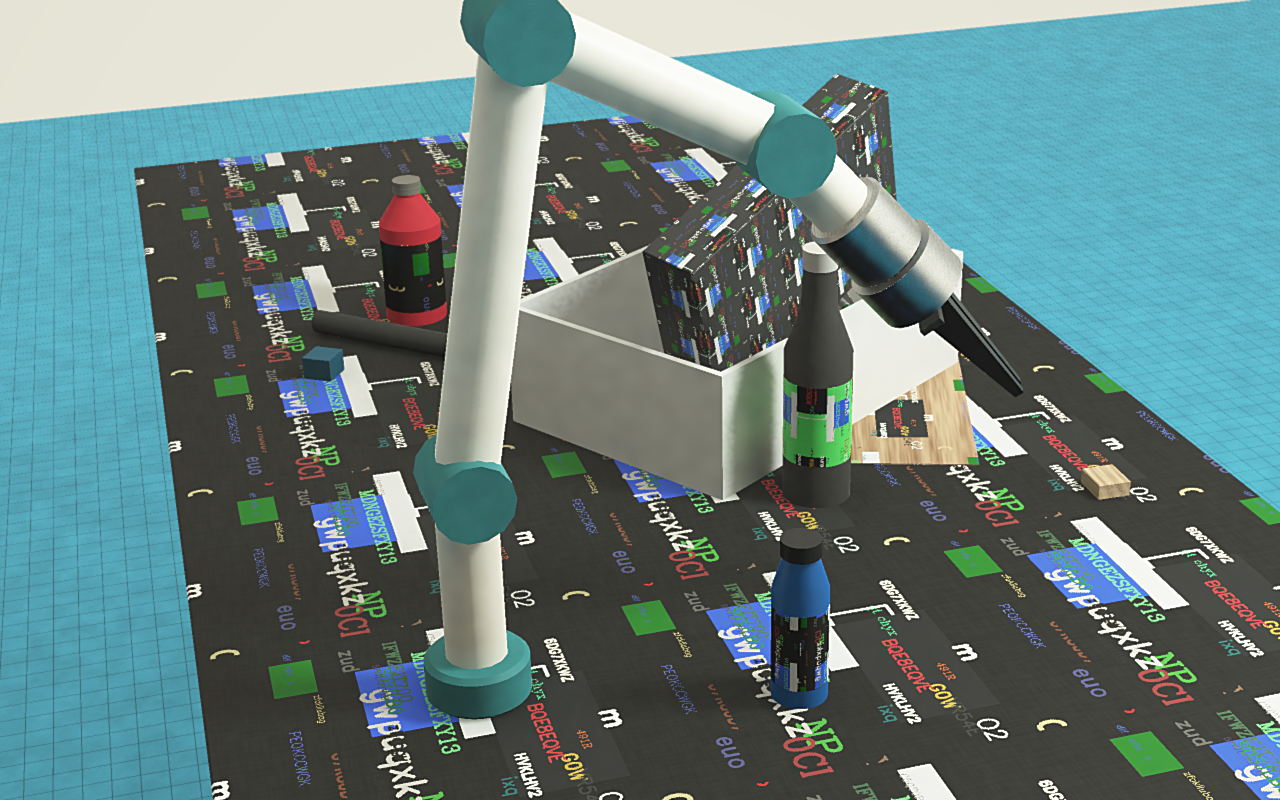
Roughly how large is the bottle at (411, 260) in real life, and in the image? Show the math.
Real size ≈ 16.4 cm
Opposite edges: (405, 175), (417, 325)
Apparent size = √((417 - 405)² + (325 - 175)²) = 150 px
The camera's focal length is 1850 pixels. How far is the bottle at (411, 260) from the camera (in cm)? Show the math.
Depth = focal length × real size / apparent size = 1850 × 16.4 / 150 = 202.3 cm
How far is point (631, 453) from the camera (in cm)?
169.4
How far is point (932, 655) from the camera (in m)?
1.41
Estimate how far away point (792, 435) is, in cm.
160.1
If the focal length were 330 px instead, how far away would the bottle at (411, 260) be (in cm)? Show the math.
Depth = focal length × real size / apparent size = 330 × 16.4 / 150 = 36.1 cm
